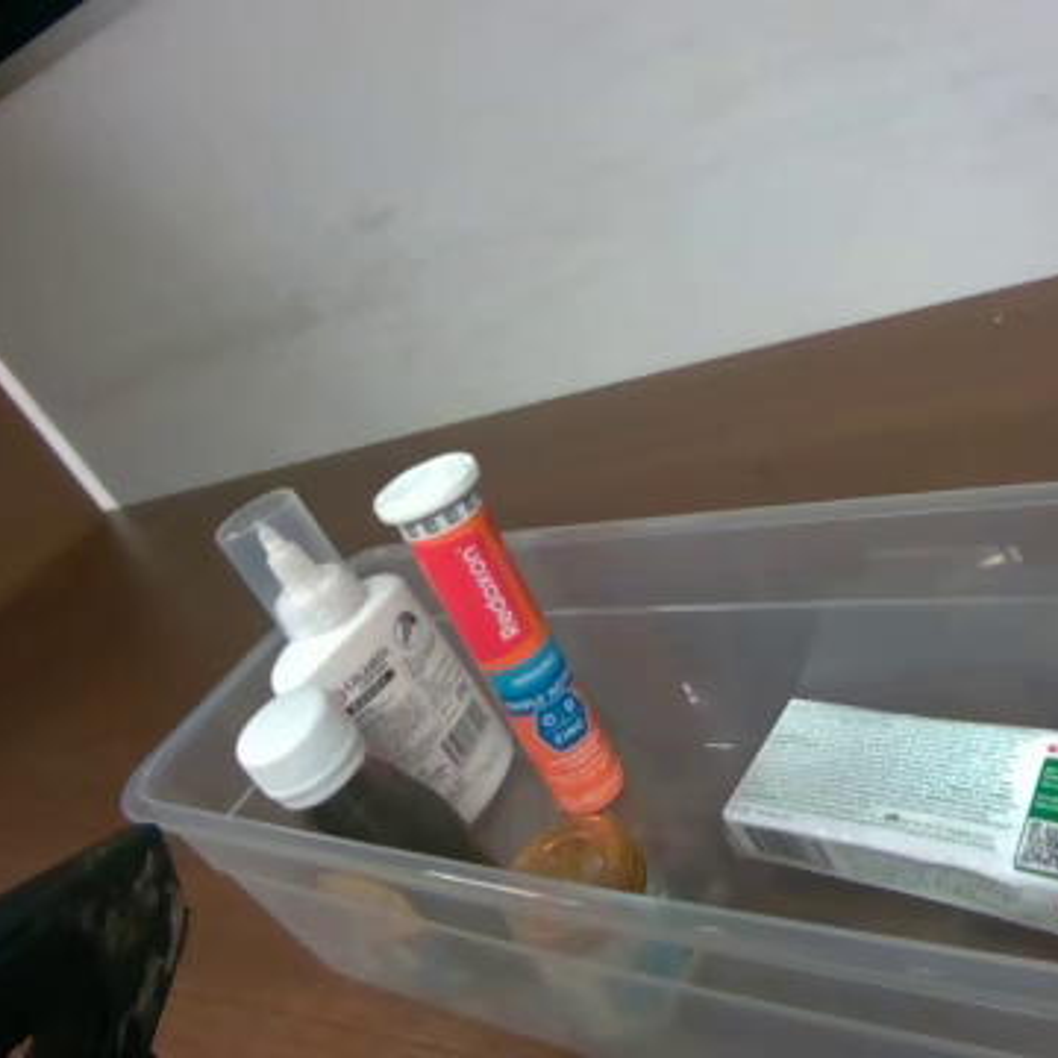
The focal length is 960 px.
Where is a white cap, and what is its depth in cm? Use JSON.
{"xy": [298, 747], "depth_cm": 25.7}
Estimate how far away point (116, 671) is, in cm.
65.0
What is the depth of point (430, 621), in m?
0.357
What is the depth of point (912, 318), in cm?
60.1
